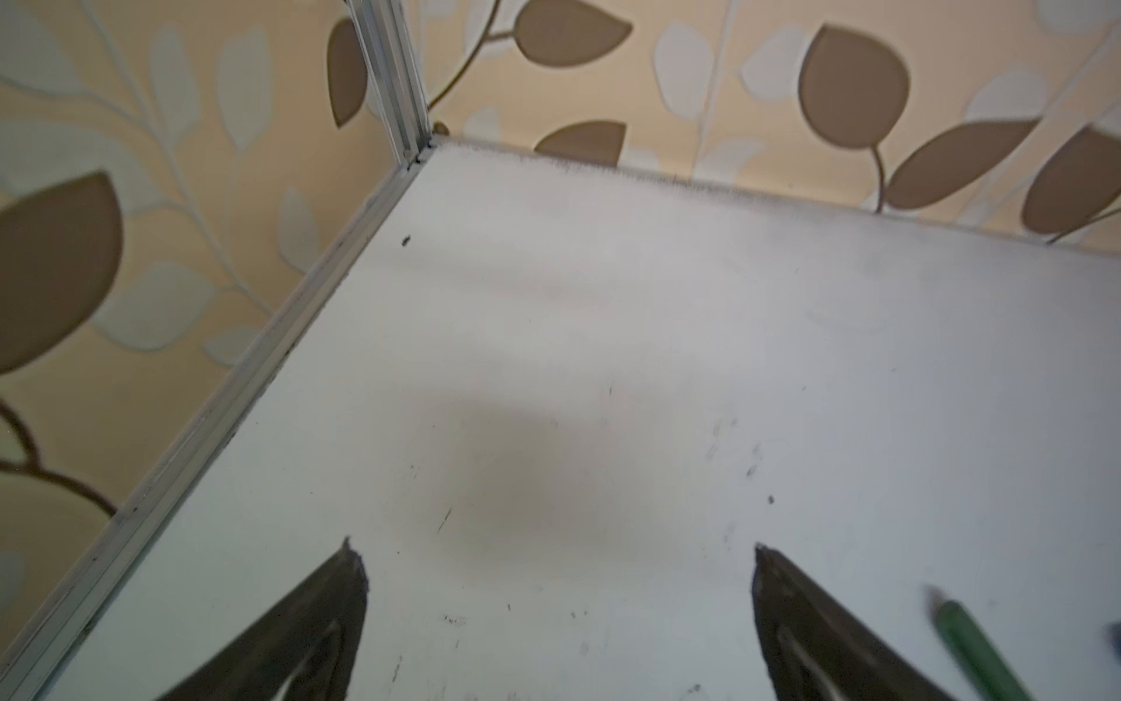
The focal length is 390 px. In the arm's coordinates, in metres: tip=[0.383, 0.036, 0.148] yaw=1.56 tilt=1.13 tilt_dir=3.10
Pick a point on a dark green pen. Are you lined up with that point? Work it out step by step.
Dark green pen: at (971, 648)
Where the gripper would land if lowered vertically: (539, 628)
Offset right in the picture ≈ 0.206 m
Offset up in the picture ≈ -0.011 m
Picture right, in the arm's axes = (cos(yaw), sin(yaw)) = (cos(1.56), sin(1.56)) = (0.011, 1.000)
Picture up, in the arm's axes = (-sin(yaw), cos(yaw)) = (-1.000, 0.011)
Move = offset right * picture right + offset up * picture up = 0.206 * (0.011, 1.000) + (-0.011) * (-1.000, 0.011) = (0.013, 0.206) m
Target = tip + move = (0.383, 0.036) + (0.013, 0.206) = (0.396, 0.242) m
Length of the move = sqrt(0.013^2 + 0.206^2) = 0.206 m
Lined up (within 0.02 m)? 0.206 >= 0.02, so no
